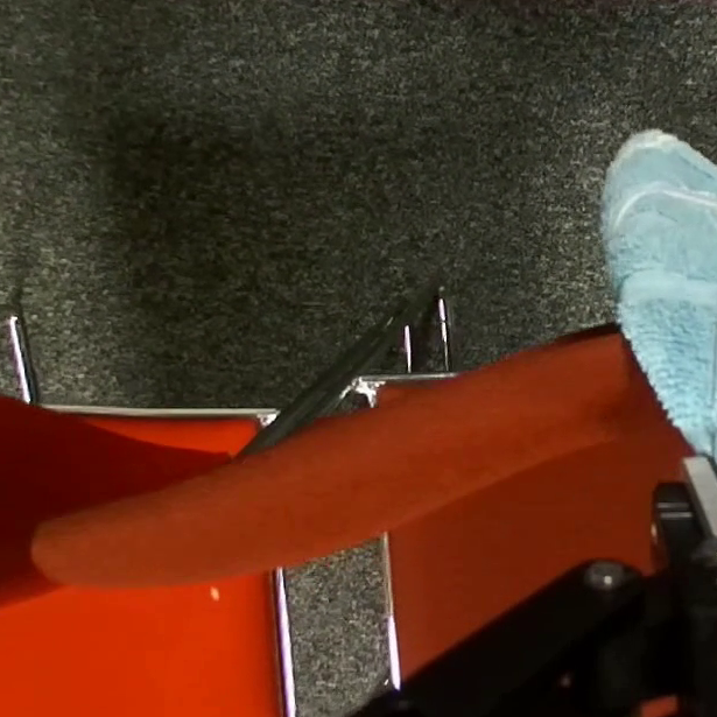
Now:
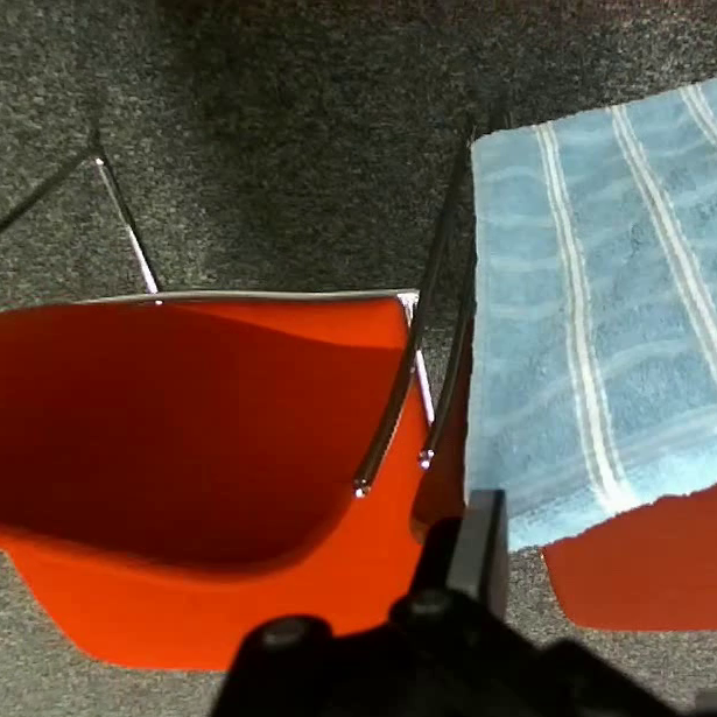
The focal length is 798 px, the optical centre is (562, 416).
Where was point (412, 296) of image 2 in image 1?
[272, 418]
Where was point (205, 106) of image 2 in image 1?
[136, 273]
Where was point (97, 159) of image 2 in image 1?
[12, 316]
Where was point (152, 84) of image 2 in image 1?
[86, 248]
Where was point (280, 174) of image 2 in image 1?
[202, 346]
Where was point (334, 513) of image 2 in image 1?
[0, 581]
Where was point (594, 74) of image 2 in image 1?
[534, 269]
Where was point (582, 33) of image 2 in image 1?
[524, 230]
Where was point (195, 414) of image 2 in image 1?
out of view
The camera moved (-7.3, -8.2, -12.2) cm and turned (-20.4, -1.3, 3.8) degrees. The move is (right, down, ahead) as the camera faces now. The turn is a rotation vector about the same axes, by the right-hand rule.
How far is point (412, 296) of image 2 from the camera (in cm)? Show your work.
In image 1: (272, 418)
Lens distortion: small
Without the rotation = (272, 418) rotated by (20.4, 1.3, -3.8) degrees = (267, 143)
Parallax in y = 143 - 296 = -153 px
Pixels from centre = 143 - 416 = -273 px
Depth = (focal length * move down - pixels from centre * move ahead) / parallax = (798 * (-8.2) - (-273) * (-12.2)) / (-153) = (-6543.6 - 3330.6) / (-153) = -9874.2 / (-153) = 64.5 cm
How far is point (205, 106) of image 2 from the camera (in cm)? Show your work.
In image 1: (136, 273)
Lens distortion: small
Without the rotation = (136, 273) rotated by (20.4, 1.3, -3.8) degrees = (84, -17)
Parallax in y = -17 - 106 = -123 px
Pixels from centre = -17 - 416 = -433 px
Depth = (focal length * move down - pixels from centre * move ahead) / parallax = (798 * (-8.2) - (-433) * (-12.2)) / (-123) = (-6543.6 - 5282.6) / (-123) = -11826.2 / (-123) = 96.1 cm
